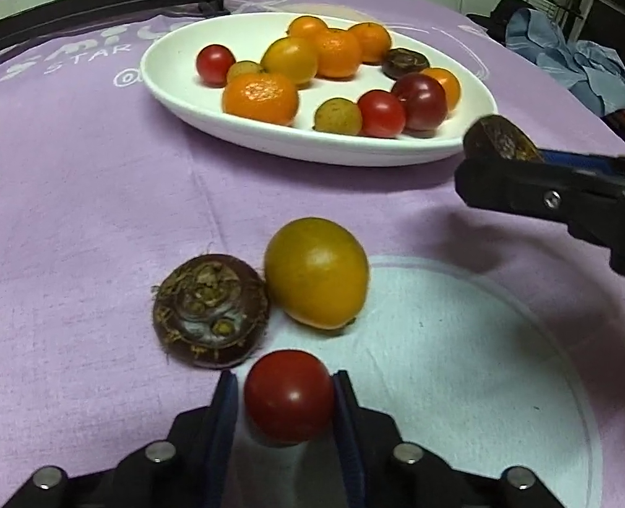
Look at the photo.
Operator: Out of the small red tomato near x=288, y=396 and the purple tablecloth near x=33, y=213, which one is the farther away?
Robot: purple tablecloth
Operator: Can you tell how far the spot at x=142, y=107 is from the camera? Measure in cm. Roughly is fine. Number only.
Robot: 23
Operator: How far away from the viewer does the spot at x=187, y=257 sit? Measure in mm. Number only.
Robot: 149
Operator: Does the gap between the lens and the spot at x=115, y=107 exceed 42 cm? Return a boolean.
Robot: False
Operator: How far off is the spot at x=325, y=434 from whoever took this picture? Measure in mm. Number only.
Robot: 113
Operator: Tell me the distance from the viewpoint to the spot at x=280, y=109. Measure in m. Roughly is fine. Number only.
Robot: 0.19
